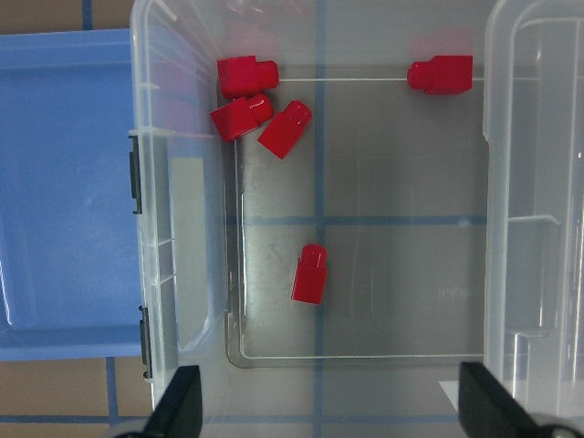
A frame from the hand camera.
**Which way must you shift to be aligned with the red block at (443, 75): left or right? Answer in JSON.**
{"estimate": "right"}

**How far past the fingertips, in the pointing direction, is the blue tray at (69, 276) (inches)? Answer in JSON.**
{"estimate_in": 11.8}

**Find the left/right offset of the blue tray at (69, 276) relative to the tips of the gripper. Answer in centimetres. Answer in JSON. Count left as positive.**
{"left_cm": 26.2}

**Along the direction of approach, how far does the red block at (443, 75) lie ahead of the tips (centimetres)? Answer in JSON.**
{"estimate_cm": 27.0}

